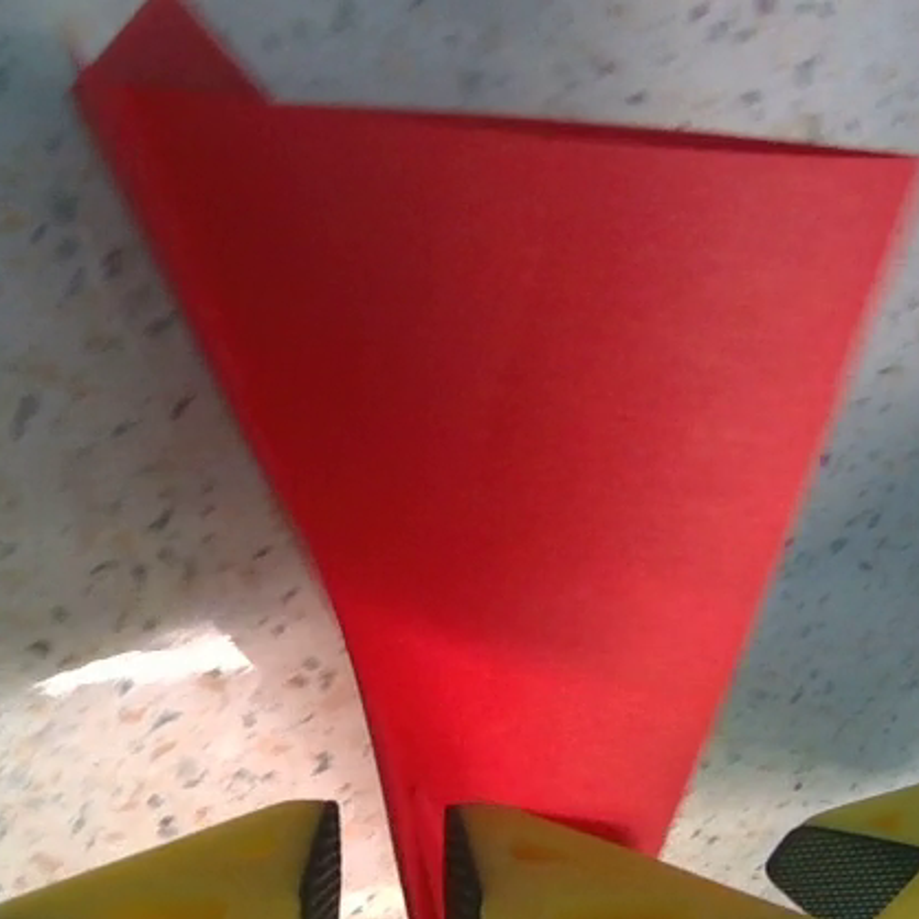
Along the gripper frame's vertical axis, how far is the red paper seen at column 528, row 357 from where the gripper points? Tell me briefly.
Go 4.3 cm up.
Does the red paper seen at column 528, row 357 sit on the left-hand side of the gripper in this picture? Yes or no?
No.
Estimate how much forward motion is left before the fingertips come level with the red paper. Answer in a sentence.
The remaining forward travel before the fingers are even with the red paper is 3.6 cm.
